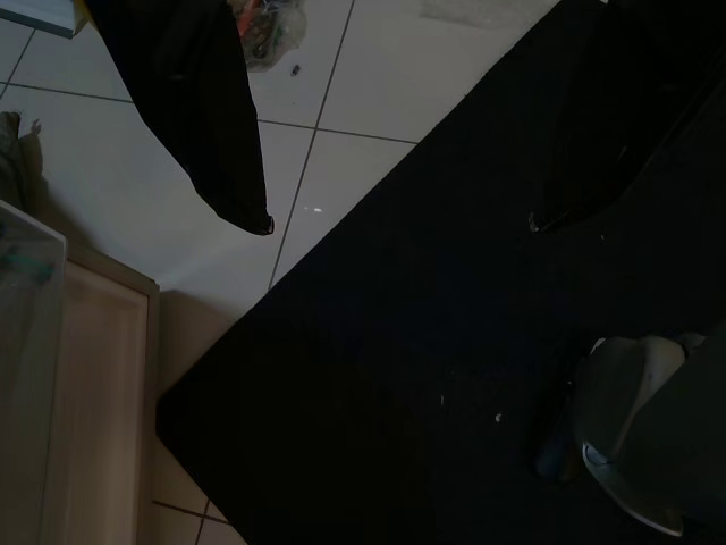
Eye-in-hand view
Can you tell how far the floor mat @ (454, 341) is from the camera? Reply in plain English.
Along the camera's viewing axis, the floor mat @ (454, 341) is 23.4 in out.

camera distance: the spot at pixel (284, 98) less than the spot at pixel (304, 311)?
no

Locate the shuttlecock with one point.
This image doesn't seem to have a shuttlecock in it.

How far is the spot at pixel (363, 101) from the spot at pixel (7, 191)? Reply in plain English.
The spot at pixel (363, 101) and the spot at pixel (7, 191) are 23.2 in apart.

